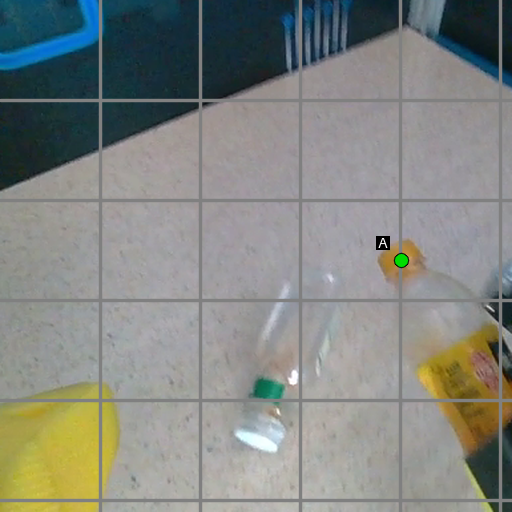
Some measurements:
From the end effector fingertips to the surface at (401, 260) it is 10.9 in.
